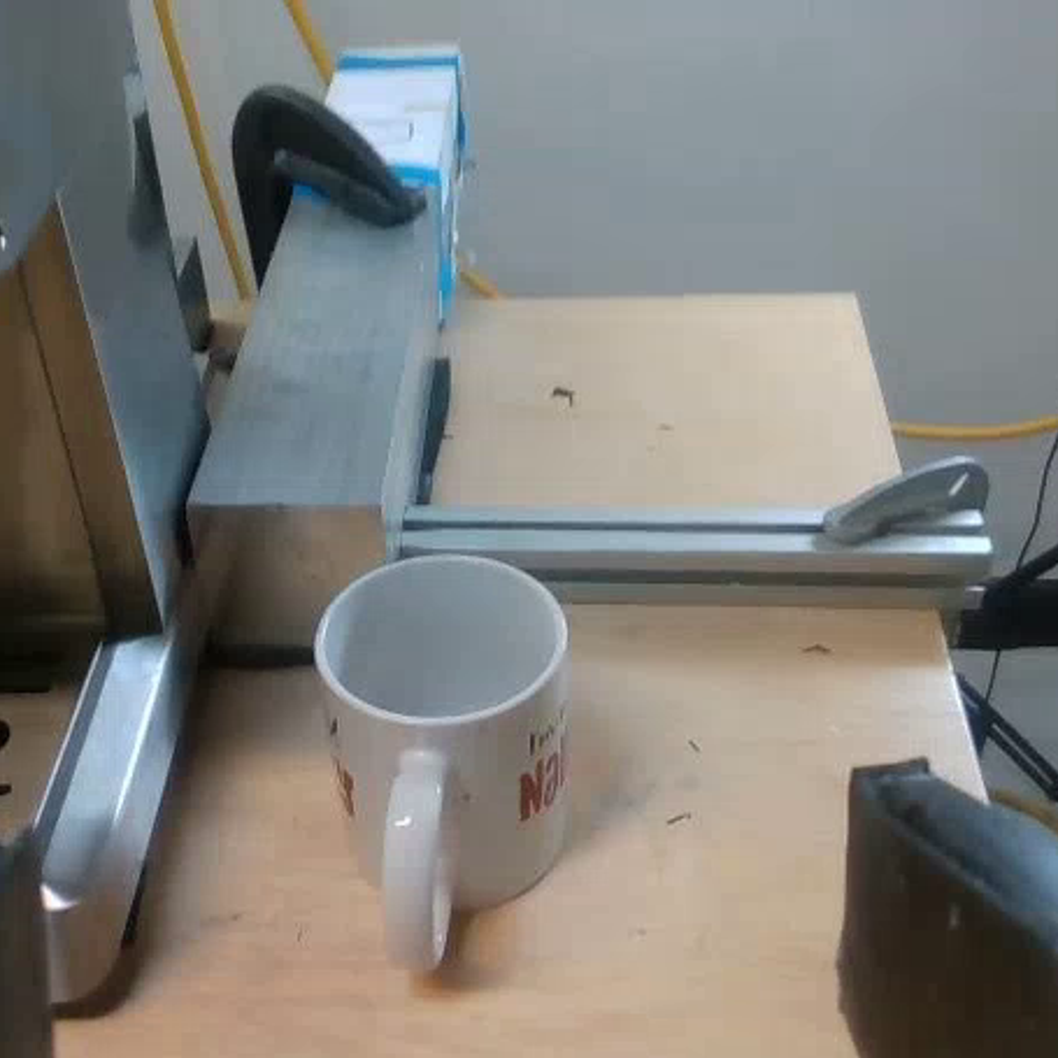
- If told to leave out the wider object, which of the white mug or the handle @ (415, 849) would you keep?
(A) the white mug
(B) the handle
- (B)
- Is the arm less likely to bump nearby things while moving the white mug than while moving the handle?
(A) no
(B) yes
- (A)
